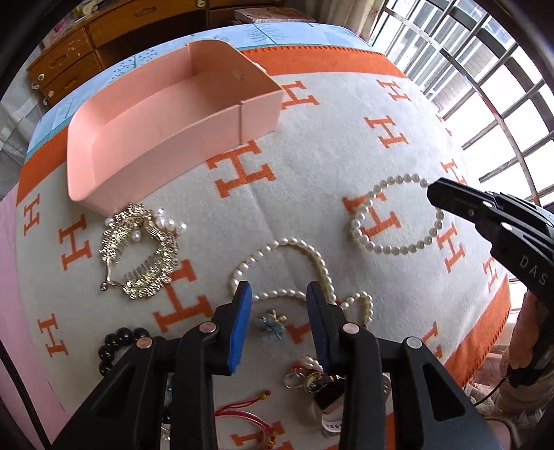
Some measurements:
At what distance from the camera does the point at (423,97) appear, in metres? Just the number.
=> 0.178
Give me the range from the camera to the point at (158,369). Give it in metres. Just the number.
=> 0.059
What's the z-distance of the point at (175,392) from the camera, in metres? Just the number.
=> 0.044
